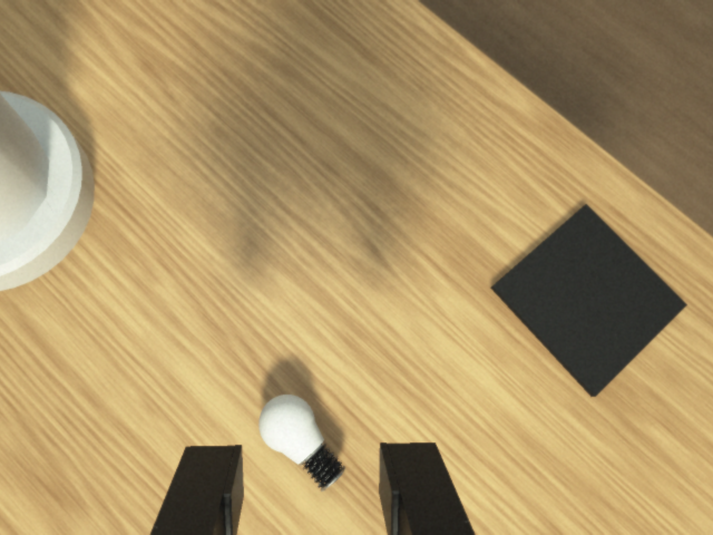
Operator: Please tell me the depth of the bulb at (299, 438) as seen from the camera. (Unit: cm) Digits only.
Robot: 21.9
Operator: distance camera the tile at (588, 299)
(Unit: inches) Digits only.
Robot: 10.5
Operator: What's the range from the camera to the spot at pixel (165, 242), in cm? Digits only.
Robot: 25.4
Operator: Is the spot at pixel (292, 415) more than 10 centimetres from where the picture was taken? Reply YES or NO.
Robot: YES
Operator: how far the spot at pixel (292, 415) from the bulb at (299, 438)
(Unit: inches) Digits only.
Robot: 0.4
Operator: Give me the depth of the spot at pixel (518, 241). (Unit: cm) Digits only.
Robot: 27.5
